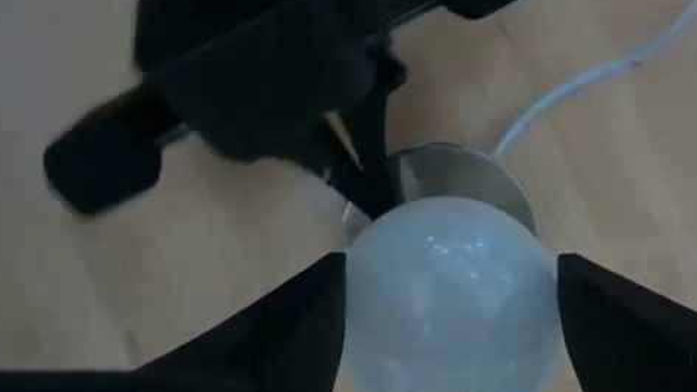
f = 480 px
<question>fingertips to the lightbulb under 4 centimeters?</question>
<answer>yes</answer>
